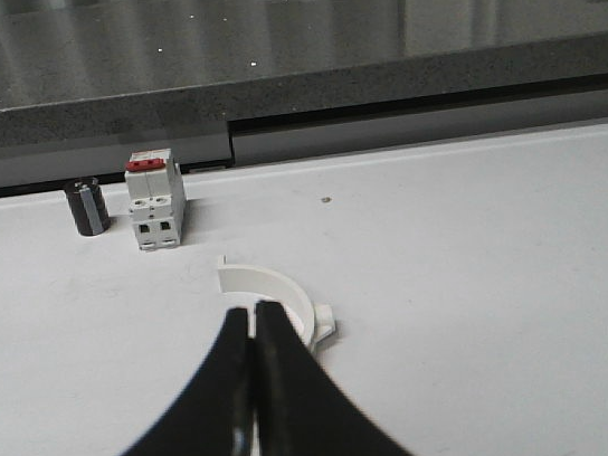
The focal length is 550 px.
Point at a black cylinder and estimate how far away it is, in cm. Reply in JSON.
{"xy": [83, 192], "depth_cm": 47.3}
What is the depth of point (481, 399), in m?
0.30
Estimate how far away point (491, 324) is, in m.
0.34
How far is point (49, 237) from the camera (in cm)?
50.1
